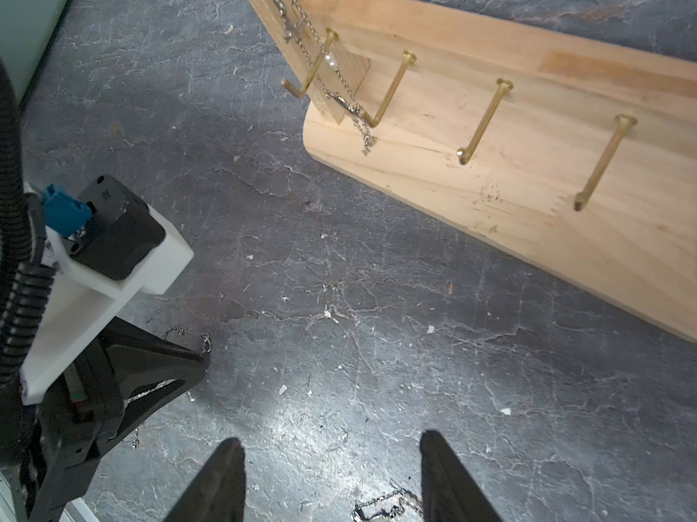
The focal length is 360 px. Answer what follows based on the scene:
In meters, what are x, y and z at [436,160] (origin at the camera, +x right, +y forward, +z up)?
(0.052, 0.222, 0.056)

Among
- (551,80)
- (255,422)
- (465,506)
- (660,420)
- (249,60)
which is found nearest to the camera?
(465,506)

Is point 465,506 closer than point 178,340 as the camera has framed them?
Yes

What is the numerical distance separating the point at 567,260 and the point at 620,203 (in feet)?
0.12

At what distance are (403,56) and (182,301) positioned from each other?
0.729 ft

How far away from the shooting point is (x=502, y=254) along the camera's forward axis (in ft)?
0.69

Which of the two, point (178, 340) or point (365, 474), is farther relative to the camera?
point (178, 340)

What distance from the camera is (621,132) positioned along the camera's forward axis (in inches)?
4.92

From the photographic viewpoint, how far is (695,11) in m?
0.20

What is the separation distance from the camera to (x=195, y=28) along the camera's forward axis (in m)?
0.32

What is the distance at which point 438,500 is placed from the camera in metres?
0.08

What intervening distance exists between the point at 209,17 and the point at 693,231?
0.37 metres

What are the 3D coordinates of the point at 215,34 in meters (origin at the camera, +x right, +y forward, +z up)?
(-0.117, 0.311, 0.185)

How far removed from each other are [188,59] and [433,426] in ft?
1.11

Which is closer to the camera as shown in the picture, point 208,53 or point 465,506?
point 465,506

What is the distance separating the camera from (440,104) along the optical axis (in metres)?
0.23

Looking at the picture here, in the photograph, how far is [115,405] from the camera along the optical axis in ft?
0.56

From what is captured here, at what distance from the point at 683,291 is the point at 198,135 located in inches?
12.80

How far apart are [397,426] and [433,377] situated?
3.4 cm

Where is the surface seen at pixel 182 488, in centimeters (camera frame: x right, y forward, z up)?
(-11.7, 24.7, -14.8)

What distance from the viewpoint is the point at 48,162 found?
360mm

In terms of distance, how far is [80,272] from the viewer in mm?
145

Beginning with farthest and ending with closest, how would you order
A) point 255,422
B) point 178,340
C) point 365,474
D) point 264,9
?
point 178,340, point 255,422, point 365,474, point 264,9
